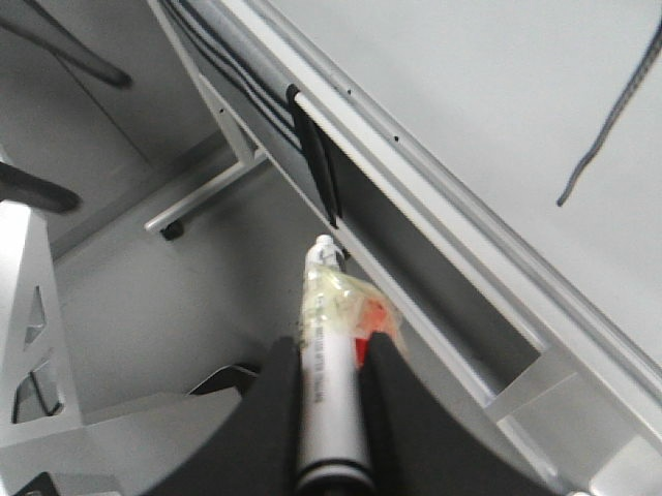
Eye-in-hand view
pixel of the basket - not in view
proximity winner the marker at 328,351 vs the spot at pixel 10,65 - the marker at 328,351
